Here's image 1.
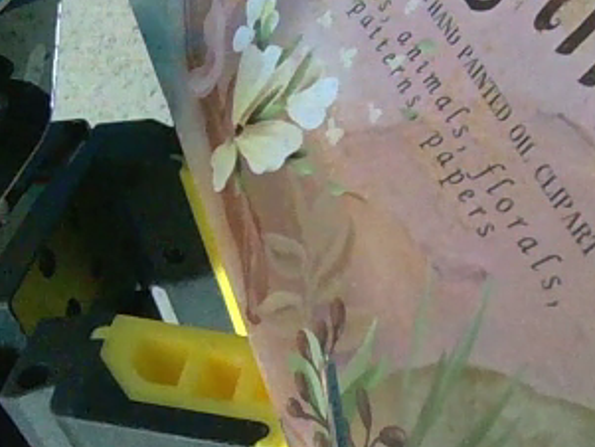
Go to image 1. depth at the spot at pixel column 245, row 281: 132mm
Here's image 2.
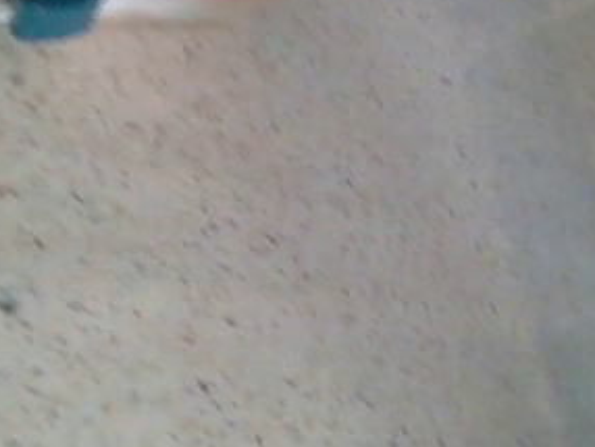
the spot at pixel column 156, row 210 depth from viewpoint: 287mm
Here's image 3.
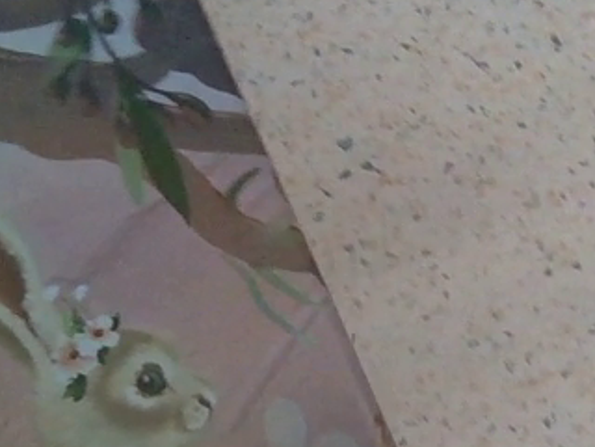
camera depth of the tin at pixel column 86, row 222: 111mm
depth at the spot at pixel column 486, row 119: 208mm
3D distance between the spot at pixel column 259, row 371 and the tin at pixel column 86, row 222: 33mm
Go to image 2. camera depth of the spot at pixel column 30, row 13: 233mm
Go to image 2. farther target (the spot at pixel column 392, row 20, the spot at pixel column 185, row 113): the spot at pixel column 392, row 20
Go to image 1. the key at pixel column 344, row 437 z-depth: 108mm
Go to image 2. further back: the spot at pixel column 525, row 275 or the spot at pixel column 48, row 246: the spot at pixel column 525, row 275
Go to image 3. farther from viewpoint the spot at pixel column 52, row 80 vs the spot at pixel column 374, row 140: the spot at pixel column 374, row 140
